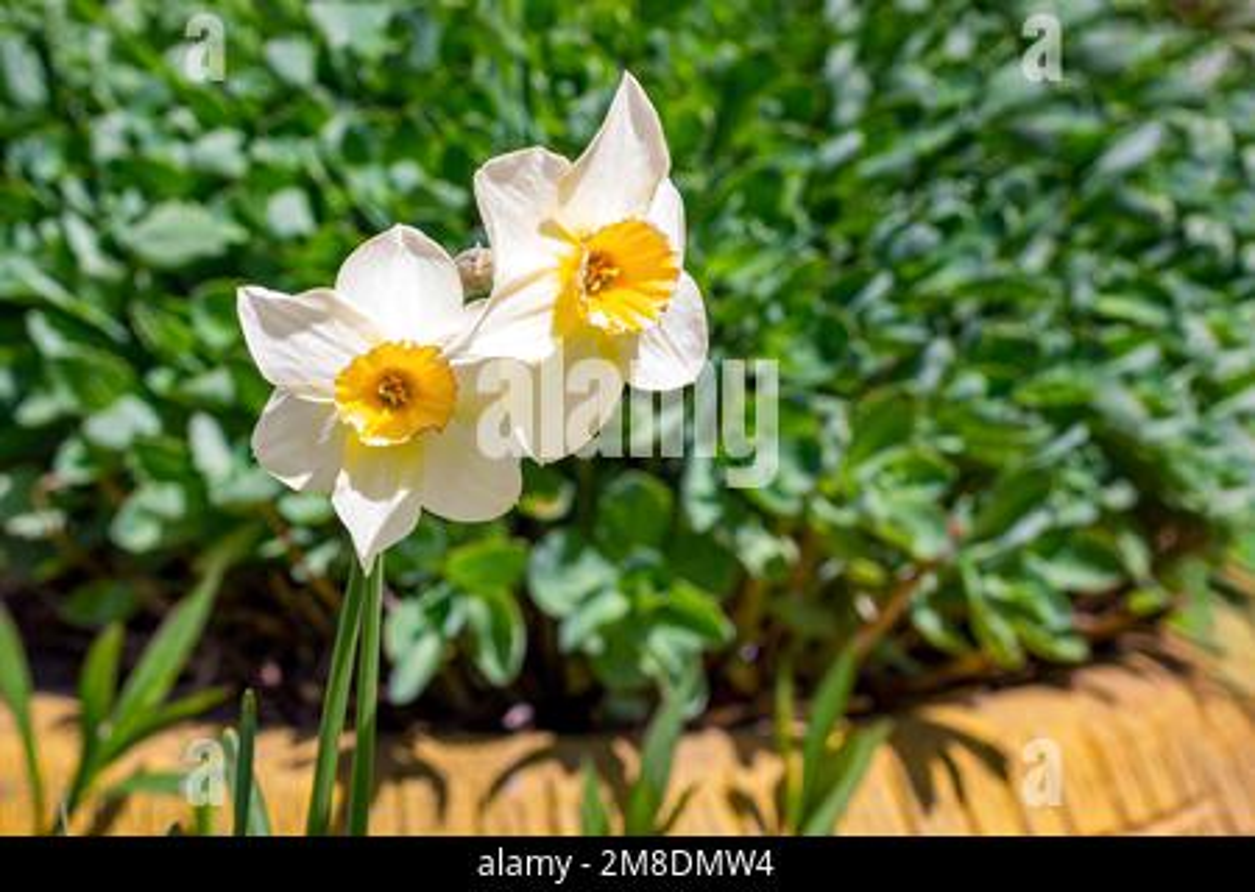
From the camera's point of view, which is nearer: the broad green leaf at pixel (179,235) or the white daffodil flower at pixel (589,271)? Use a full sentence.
Of the broad green leaf at pixel (179,235) and the white daffodil flower at pixel (589,271), the shallower in depth is the white daffodil flower.

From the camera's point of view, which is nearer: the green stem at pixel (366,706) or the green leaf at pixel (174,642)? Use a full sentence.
Of the green stem at pixel (366,706) and the green leaf at pixel (174,642), the shallower in depth is the green stem.

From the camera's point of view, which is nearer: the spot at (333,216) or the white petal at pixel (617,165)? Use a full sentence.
Of the spot at (333,216) and the white petal at pixel (617,165), the shallower in depth is the white petal at pixel (617,165).

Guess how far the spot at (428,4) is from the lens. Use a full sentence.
From the lens, the spot at (428,4) is about 83.5 cm away.

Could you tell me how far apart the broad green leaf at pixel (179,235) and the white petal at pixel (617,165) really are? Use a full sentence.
The white petal at pixel (617,165) lies at a distance from the broad green leaf at pixel (179,235) of about 33.3 cm.

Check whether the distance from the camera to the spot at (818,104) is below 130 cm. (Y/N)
Y

